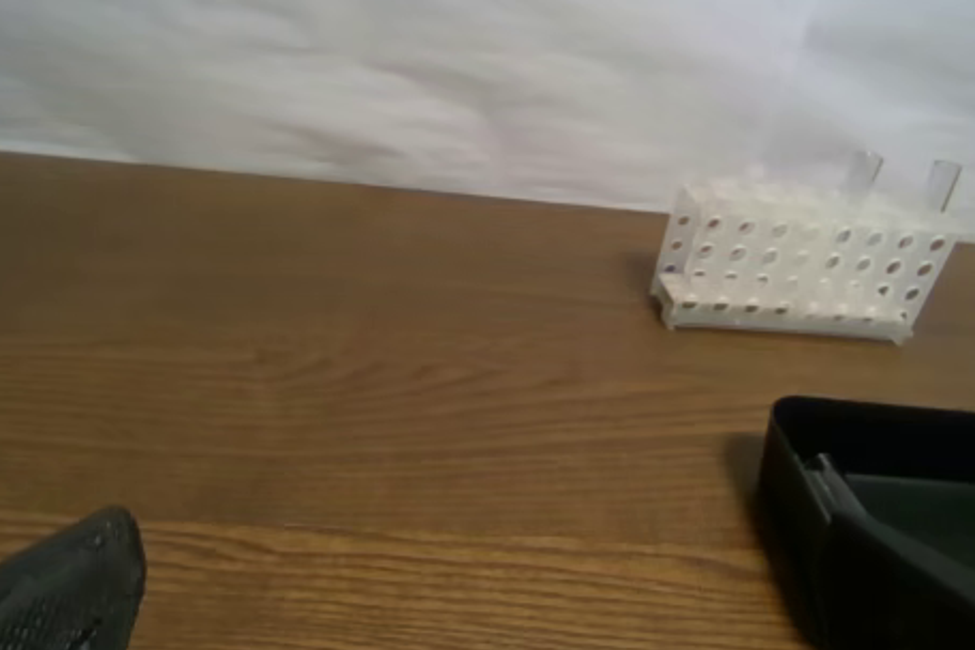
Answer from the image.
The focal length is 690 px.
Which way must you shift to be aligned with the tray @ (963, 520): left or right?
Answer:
Right.
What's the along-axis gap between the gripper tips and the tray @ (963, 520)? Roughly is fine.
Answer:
20cm.
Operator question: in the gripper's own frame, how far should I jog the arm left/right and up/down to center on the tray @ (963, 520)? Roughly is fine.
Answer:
Right 24cm / down 18cm.
